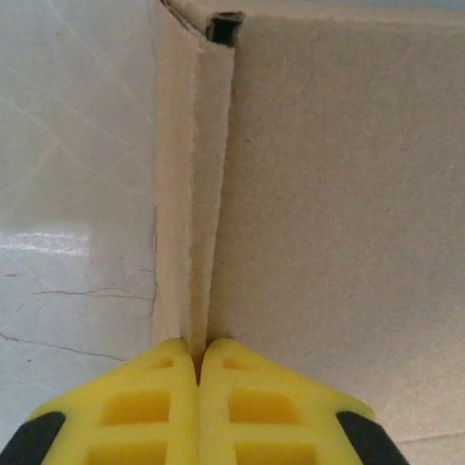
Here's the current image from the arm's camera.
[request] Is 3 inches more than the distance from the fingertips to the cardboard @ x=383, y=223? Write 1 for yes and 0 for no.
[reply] 1
